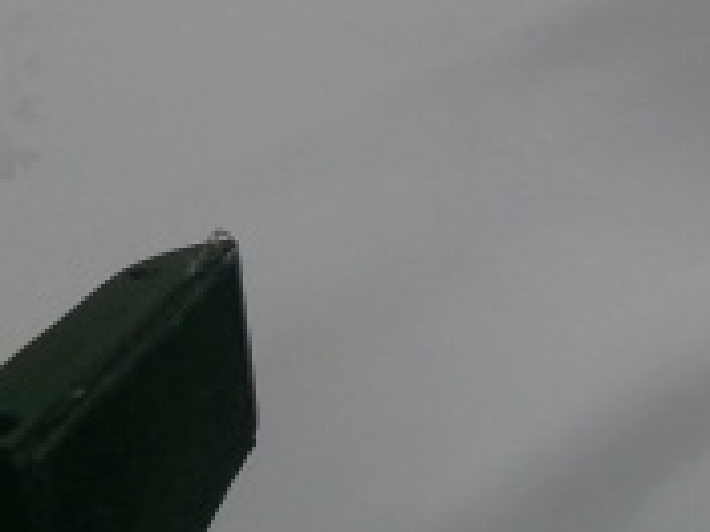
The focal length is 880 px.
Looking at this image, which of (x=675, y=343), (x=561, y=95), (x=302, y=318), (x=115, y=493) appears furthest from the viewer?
(x=561, y=95)

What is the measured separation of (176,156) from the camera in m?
0.25

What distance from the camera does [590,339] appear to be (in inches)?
7.65

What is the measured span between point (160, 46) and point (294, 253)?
0.10 m

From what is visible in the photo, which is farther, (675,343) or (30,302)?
(30,302)

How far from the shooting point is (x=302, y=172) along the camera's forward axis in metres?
0.24

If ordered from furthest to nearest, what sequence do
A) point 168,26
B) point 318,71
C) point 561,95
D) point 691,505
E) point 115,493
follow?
point 168,26, point 318,71, point 561,95, point 691,505, point 115,493

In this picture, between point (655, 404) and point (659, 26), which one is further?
point (659, 26)

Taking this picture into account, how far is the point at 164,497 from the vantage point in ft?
0.27

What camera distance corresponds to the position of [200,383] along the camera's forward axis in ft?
0.29

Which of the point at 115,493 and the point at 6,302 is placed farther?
the point at 6,302

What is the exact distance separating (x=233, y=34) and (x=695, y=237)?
16.0 cm

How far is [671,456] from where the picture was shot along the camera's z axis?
0.17 meters

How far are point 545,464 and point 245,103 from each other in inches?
5.60

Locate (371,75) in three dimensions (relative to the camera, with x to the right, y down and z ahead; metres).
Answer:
(0.005, -0.057, 0.267)

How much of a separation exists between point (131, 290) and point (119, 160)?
0.571 feet

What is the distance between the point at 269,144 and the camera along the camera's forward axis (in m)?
0.25

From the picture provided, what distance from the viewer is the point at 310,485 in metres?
0.18

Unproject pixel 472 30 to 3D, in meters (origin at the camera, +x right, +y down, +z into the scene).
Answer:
(0.037, -0.075, 0.276)

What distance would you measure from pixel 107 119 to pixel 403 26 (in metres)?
0.09

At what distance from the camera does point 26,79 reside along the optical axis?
11.18 inches

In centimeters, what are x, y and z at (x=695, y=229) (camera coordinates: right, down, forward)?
(8.5, -0.9, 21.0)

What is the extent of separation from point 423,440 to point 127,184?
11.2cm
